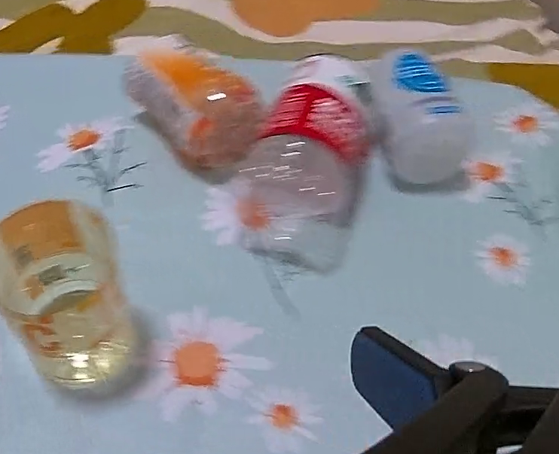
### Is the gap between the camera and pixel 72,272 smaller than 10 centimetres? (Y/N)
N

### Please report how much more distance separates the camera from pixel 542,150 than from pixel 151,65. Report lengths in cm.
That's about 5.7 centimetres.

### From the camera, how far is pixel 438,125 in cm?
Roughly 32.9 centimetres.

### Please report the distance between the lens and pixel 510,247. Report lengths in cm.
Pixel 510,247 sits about 34.4 centimetres away.

